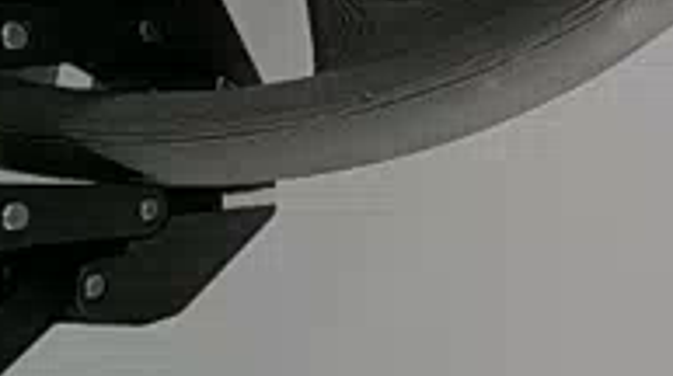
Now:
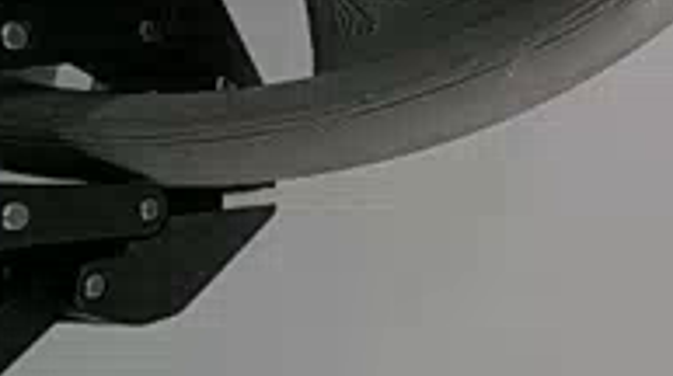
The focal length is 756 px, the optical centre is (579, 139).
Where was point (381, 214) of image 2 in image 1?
[374, 210]
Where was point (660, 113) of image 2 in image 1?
[577, 150]
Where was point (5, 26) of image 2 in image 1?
on the gripper
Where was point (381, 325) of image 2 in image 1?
[369, 289]
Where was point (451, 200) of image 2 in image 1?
[424, 203]
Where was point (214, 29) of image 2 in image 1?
on the gripper
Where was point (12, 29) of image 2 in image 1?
on the gripper
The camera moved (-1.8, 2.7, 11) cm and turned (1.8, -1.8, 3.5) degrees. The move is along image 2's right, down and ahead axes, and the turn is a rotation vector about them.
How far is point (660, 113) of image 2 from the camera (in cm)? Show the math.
In image 1: (577, 150)
Lens distortion: small
With the camera's turn undone = (577, 150) rotated by (-1.8, 1.8, -3.5) degrees = (602, 173)
Shift in y = 173 - 113 = 60 px
Pixels from centre = 173 - 139 = 34 px
Depth = (focal length * move down - pixels from centre * move ahead) / shift = (756 * 2.7 - 34 * 11) / 60 = (2041.2 - 374) / 60 = 1667.2 / 60 = 27.8 cm
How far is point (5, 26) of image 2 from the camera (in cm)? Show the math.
In image 1: it moves with the camera, so can't triangulate
Depth by eye ~ 9.9 cm
